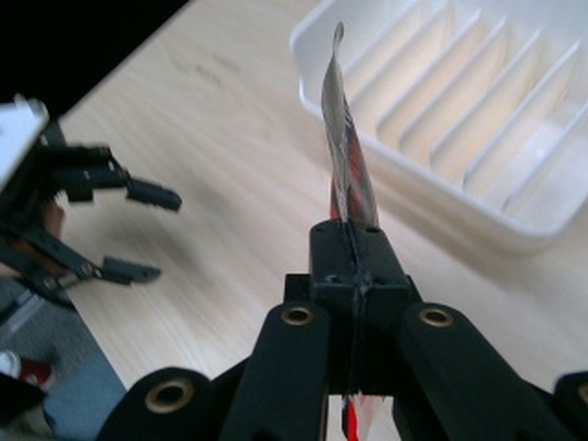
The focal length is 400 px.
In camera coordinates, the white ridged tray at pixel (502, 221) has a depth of 24.1 cm.
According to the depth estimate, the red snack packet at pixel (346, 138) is 12.0 cm from the camera.
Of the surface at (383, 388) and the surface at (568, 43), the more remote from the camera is the surface at (568, 43).
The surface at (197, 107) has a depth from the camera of 44.3 cm.
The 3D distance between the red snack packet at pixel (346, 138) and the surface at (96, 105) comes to 48.1 cm.
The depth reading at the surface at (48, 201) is 28.3 cm.
